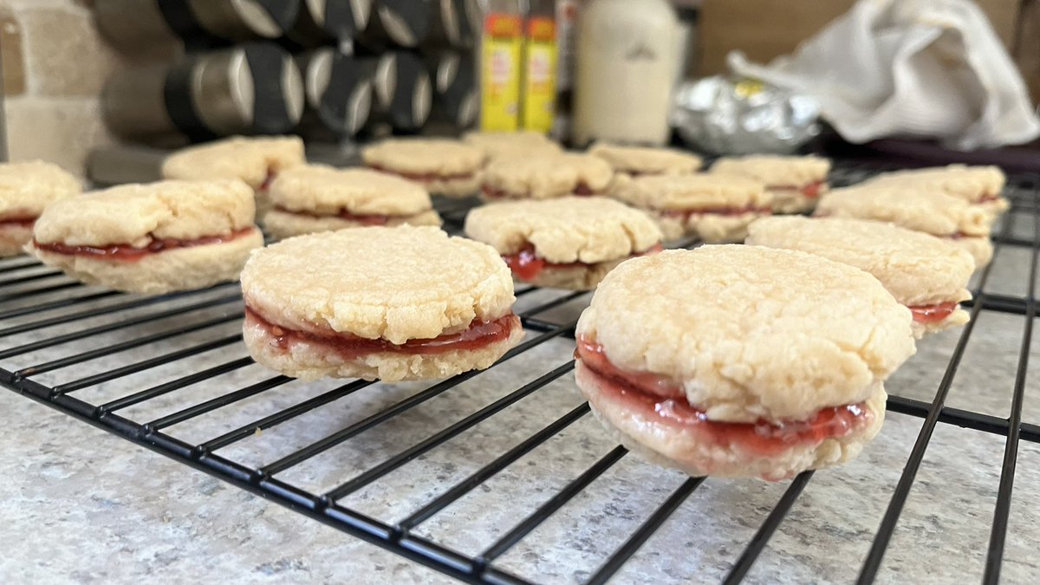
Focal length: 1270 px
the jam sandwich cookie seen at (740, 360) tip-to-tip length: 63mm
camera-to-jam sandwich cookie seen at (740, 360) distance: 230mm
